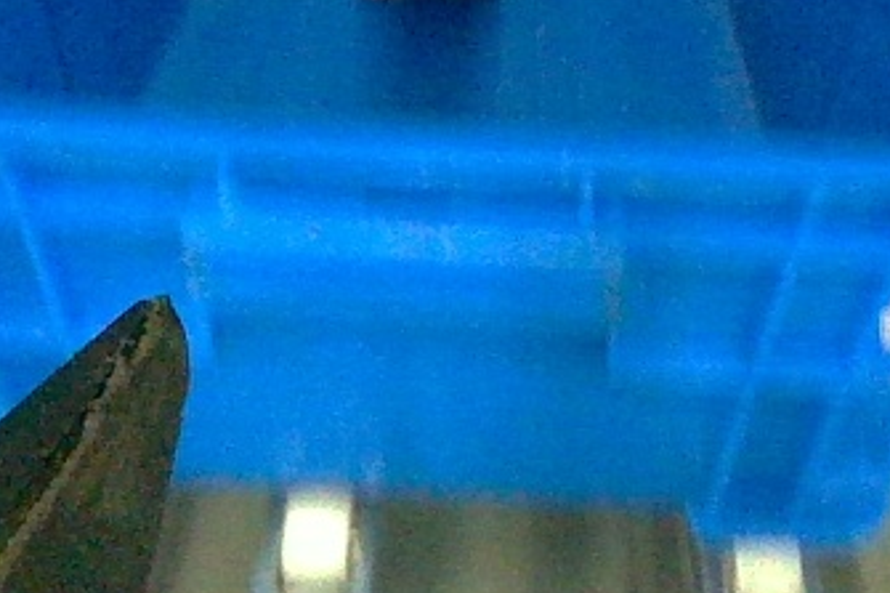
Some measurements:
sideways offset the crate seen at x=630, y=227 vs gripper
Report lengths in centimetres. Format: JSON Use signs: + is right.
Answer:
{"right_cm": 2.6}
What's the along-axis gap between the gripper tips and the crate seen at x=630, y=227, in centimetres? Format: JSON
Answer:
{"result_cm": 12.9}
